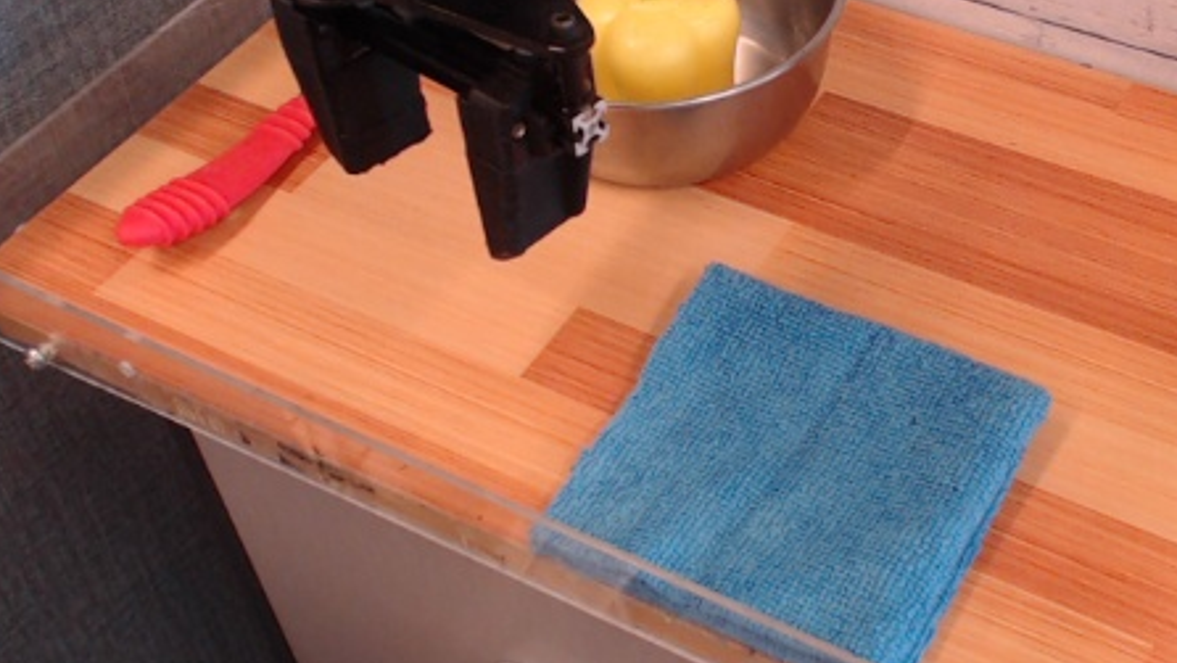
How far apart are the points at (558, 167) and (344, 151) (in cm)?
6.1
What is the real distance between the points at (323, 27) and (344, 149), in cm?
3.6
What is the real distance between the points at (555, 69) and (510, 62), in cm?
1.3
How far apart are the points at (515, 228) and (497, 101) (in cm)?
3.6
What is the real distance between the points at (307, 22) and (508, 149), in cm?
6.6
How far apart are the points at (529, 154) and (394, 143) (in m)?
0.076
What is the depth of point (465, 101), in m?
0.345
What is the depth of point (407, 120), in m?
0.410
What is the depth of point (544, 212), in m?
0.377
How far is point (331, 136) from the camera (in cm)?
39.5
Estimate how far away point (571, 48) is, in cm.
32.9
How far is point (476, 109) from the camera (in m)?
0.343
